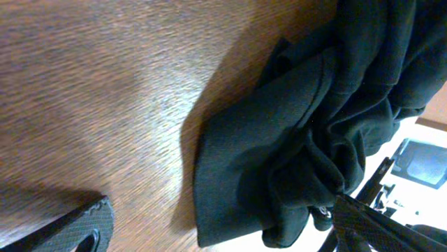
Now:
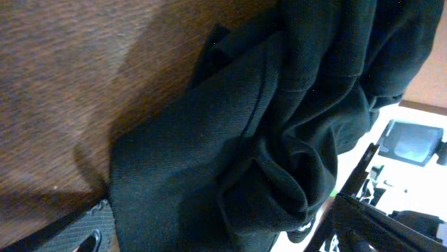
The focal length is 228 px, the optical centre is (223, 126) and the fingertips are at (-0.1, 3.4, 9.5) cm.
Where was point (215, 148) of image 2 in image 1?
[277, 133]
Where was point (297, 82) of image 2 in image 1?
[346, 87]
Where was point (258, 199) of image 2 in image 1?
[305, 177]
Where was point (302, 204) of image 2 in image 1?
[340, 186]
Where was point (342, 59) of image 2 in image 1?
[382, 70]
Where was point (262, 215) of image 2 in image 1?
[308, 190]
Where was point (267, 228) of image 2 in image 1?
[311, 201]
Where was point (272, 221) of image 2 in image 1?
[316, 196]
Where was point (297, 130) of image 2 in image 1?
[336, 126]
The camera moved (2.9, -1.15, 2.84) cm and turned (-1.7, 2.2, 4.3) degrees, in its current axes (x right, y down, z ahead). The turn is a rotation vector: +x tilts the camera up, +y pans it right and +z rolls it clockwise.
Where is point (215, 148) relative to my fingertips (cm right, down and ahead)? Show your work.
In image 1: (277, 133)
Lens distortion: small
With the camera's turn undone = (277, 133) rotated by (1.7, -2.2, -4.3) degrees = (268, 123)
Shift in x = 268 - 215 = 53 px
Pixels from centre = 268 - 223 = 45 px
Depth = (focal length * move right - pixels from centre * move ahead) / shift = (228 * 2.9 - 45 * 2.84) / 53 = (661.2 - 127.8) / 53 = 533.4 / 53 = 10.1 cm
Right of the camera = (x - centre x) * depth / focal length = (215 - 223) * 10.1 / 228 = -0.4 cm
Down from the camera = (y - centre y) * depth / focal length = (148 - 126) * 10.1 / 228 = 1.0 cm
From the fingertips = (right, down, depth) - fingertips = (-0.4, 1.0, 10.1) - (-0.1, 3.4, 9.5) = (-0.3, -2.4, 0.6) cm
Between the fingers? no
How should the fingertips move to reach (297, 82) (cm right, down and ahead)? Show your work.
In image 1: (346, 87)
Lens distortion: small
With the camera's turn undone = (346, 87) rotated by (1.7, -2.2, -4.3) degrees = (332, 72)
Shift in x = 332 - 297 = 35 px
Pixels from centre = 332 - 223 = 109 px
Depth = (focal length * move right - pixels from centre * move ahead) / shift = (228 * 2.9 - 109 * 2.84) / 35 = (661.2 - 309.56) / 35 = 351.64 / 35 = 10.0 cm
Right of the camera = (x - centre x) * depth / focal length = (297 - 223) * 10.0 / 228 = 3.2 cm
Down from the camera = (y - centre y) * depth / focal length = (82 - 126) * 10.0 / 228 = -1.9 cm
From the fingertips = (right, down, depth) - fingertips = (3.2, -1.9, 10.0) - (-0.1, 3.4, 9.5) = (3.3, -5.3, 0.5) cm
Between the fingers? no
